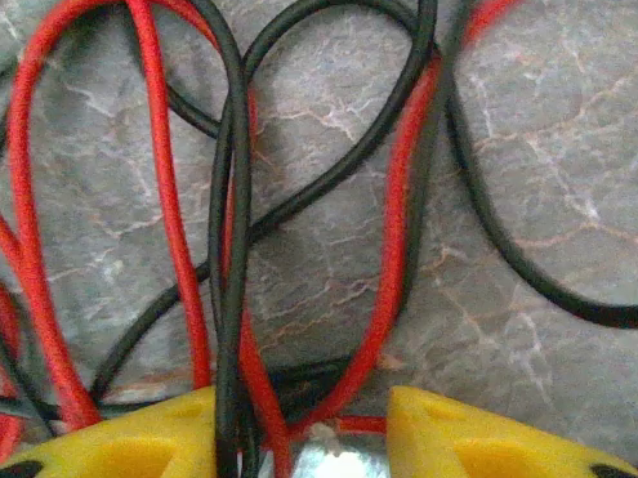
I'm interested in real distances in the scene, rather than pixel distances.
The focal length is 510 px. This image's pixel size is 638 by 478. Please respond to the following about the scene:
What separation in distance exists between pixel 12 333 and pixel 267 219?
0.06 metres

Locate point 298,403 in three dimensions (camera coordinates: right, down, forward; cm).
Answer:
(-0.4, 3.3, 10.1)

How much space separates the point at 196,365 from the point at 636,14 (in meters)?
0.10

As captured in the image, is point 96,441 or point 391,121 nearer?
point 96,441

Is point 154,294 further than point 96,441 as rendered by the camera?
Yes

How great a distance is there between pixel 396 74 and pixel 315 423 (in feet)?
0.23

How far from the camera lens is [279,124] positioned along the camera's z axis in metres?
0.10

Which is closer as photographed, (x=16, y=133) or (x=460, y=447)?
(x=460, y=447)

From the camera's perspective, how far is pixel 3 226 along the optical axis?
0.10m

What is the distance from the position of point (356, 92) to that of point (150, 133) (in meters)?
0.04

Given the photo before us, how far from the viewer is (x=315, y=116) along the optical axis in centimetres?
9.6

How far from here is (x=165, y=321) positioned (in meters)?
0.11

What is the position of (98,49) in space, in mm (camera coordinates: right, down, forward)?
(-45, -39, 101)

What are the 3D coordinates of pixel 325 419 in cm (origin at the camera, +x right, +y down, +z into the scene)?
(0.1, 3.6, 10.1)

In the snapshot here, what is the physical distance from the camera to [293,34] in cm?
9.4

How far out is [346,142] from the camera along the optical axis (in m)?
0.10

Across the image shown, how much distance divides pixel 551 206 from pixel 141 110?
0.08 m

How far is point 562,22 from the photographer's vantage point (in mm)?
86

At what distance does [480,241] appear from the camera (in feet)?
0.31

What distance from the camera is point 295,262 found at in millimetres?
100

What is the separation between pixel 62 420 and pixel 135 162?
0.188 ft
